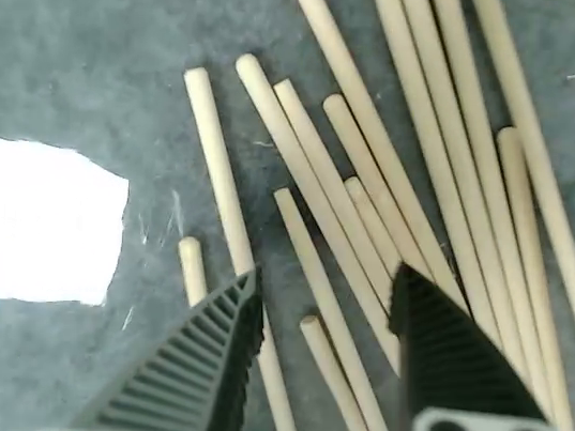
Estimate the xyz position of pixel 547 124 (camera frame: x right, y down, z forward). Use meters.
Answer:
(0.075, -0.026, 0.138)

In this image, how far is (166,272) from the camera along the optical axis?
14.1cm

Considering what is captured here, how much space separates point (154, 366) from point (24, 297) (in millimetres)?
67

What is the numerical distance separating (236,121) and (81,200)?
1.84 inches

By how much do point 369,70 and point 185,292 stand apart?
0.269ft

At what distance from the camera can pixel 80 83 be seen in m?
0.124

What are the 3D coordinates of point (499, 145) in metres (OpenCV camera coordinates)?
(0.061, -0.020, 0.138)

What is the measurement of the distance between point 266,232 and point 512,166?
0.074 m

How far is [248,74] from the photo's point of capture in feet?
0.407

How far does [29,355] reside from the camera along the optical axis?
5.69 inches

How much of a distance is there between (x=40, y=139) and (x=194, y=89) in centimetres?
4.2

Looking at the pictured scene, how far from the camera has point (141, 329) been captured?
145 millimetres

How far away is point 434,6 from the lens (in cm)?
12.5

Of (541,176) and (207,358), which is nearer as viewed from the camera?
(207,358)

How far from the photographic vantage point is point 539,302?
151mm

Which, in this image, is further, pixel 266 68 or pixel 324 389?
pixel 324 389

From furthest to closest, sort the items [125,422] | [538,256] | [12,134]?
[538,256] > [12,134] > [125,422]

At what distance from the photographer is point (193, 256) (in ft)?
0.449

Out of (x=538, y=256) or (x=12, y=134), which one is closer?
(x=12, y=134)

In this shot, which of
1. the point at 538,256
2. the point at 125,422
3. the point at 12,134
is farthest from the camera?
the point at 538,256

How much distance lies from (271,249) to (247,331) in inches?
1.29

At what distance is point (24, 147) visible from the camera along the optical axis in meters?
0.127

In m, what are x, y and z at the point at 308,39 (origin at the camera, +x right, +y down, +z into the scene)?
(0.006, -0.046, 0.125)
